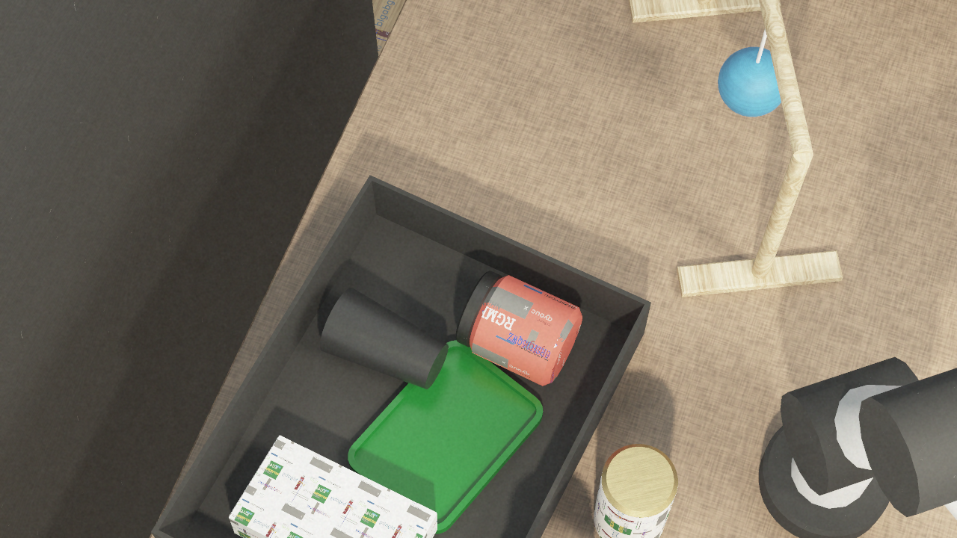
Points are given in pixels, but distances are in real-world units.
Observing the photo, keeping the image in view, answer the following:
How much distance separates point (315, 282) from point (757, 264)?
1.403 feet

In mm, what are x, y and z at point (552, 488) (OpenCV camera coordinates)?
(65, 195, 1418)

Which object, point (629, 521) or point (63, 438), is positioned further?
point (63, 438)

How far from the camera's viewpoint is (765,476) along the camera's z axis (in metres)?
1.466

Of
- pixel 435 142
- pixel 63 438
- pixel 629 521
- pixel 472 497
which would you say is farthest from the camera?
pixel 63 438

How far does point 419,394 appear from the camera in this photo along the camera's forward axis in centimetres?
153.1

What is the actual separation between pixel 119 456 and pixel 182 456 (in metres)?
0.262

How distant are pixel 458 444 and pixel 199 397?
2.814 ft

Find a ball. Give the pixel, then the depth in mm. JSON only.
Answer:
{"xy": [749, 83], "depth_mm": 1496}

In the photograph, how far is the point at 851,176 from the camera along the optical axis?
1636mm

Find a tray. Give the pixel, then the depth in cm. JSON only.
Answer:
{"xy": [448, 435], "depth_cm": 151.3}

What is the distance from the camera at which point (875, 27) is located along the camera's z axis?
5.621 ft

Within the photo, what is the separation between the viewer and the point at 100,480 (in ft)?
6.543

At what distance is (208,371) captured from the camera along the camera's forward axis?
2.276m

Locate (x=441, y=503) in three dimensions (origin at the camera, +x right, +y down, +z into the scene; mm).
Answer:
(-34, 218, 1484)

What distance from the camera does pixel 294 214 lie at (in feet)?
7.988

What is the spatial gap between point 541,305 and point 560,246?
0.133 m

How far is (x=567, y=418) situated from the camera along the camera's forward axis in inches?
59.95

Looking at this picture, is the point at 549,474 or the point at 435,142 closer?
the point at 549,474
